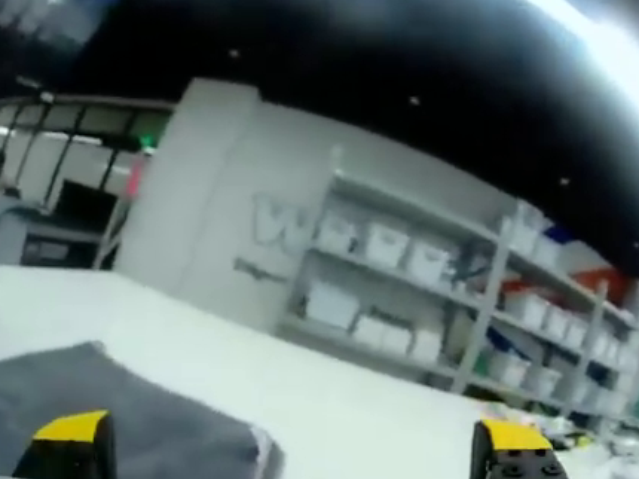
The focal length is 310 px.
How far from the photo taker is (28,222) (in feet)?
5.047

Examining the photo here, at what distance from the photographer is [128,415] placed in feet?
0.899

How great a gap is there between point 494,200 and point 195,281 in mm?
3128

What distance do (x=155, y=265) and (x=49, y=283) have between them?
84.06 inches

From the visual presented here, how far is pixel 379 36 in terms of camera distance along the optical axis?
194.6 centimetres

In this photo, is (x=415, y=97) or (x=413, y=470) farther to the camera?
(x=415, y=97)

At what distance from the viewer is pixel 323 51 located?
226.9 cm

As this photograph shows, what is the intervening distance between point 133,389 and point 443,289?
218.6 cm

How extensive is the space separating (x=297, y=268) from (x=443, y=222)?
1218 millimetres

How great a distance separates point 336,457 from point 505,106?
262.4cm

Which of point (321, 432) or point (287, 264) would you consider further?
point (287, 264)

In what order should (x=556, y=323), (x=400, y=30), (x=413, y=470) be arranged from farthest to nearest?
1. (x=556, y=323)
2. (x=400, y=30)
3. (x=413, y=470)

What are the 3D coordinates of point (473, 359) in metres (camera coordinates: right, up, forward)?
(1.213, -0.874, 2.113)

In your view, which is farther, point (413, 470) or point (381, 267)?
point (381, 267)

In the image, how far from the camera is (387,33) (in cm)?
190.2

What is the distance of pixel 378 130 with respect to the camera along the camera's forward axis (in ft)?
9.900

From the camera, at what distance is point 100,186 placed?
3.259 meters

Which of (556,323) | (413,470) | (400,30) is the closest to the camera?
(413,470)

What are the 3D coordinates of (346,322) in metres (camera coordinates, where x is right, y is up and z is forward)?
(0.221, -0.637, 2.403)

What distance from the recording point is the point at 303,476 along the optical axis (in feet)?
1.007

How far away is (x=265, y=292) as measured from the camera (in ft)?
8.930

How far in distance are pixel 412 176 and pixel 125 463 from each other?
311.4cm

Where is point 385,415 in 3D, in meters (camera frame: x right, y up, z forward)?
(0.160, -0.391, 0.626)
